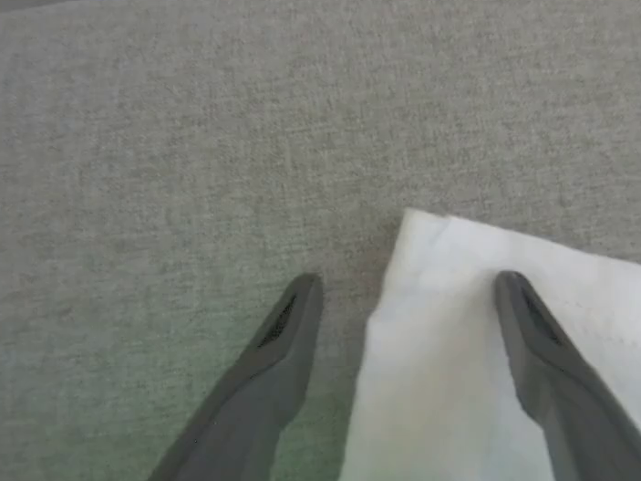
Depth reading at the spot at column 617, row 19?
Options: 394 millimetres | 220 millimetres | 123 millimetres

123 millimetres

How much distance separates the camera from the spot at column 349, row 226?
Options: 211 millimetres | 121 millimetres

121 millimetres

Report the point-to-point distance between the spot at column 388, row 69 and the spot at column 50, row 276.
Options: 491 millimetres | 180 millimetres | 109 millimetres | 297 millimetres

109 millimetres

